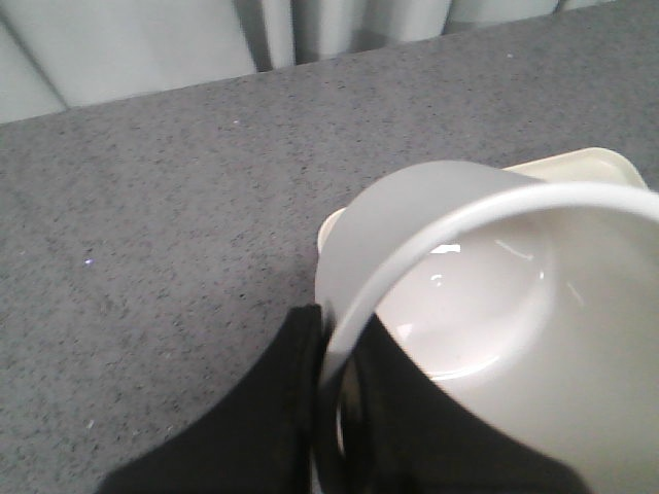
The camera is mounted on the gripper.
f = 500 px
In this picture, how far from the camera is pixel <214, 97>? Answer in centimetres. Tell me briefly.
From where the picture was taken, pixel <214, 97> is about 52.1 centimeters away.
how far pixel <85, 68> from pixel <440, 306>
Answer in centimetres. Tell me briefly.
Measured point to point, pixel <85, 68> and pixel <440, 306> are 43.7 centimeters apart.
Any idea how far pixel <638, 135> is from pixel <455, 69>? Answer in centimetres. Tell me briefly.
Pixel <455, 69> lies at a distance from pixel <638, 135> of about 19.4 centimeters.
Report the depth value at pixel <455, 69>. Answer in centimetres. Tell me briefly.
The depth of pixel <455, 69> is 54.7 centimeters.
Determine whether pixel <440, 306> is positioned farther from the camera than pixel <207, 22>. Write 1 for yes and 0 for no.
0
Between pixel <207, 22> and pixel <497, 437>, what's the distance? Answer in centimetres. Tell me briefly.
Pixel <207, 22> and pixel <497, 437> sit about 47.1 centimeters from each other.
